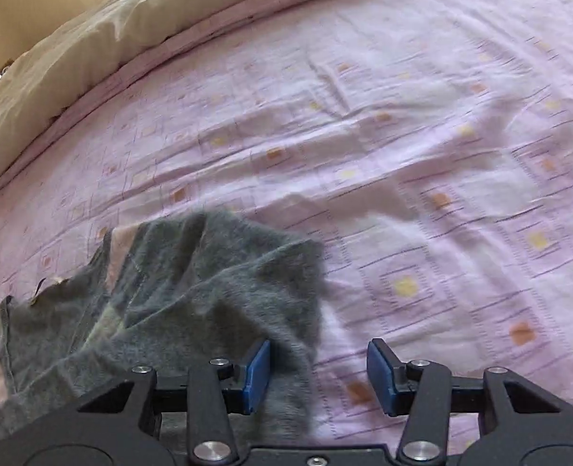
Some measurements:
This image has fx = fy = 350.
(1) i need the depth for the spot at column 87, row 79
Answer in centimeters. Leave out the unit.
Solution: 45.7
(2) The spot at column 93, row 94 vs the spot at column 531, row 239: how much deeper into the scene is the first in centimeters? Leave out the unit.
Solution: 31.4
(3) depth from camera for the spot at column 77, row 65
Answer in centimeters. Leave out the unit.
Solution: 43.5
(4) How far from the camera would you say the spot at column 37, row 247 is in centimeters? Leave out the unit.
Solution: 31.5
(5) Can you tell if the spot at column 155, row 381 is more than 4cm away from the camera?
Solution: Yes
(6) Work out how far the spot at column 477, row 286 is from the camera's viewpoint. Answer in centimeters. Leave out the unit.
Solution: 15.2
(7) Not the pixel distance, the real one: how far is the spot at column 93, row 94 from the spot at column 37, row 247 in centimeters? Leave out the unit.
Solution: 27.7
